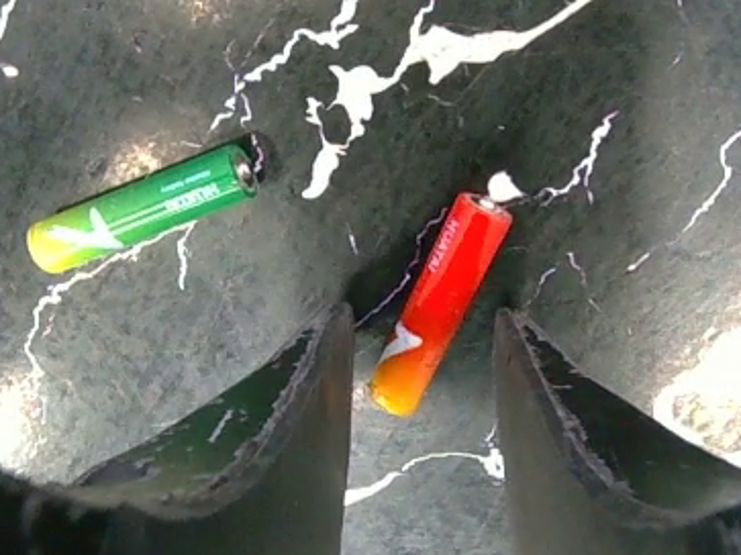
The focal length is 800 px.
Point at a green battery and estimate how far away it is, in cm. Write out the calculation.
Pixel: (207, 182)
Opposite edges: (31, 255), (250, 165)
Span in the image = sqrt((250 - 31)^2 + (255 - 165)^2) = 237 px
True span ≈ 4.4 cm
Distance from the camera = focal length * true span / span in the image = 800 * 4.4 / 237 = 14.9 cm
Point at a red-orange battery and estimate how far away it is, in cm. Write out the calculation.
Pixel: (474, 227)
Opposite edges: (411, 292), (463, 317)
Span in the image = sqrt((463 - 411)^2 + (317 - 292)^2) = 58 px
True span ≈ 1.0 cm
Distance from the camera = focal length * true span / span in the image = 800 * 1.0 / 58 = 13.8 cm
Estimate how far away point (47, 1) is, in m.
0.14
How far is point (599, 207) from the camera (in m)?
0.14
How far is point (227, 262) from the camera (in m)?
0.15
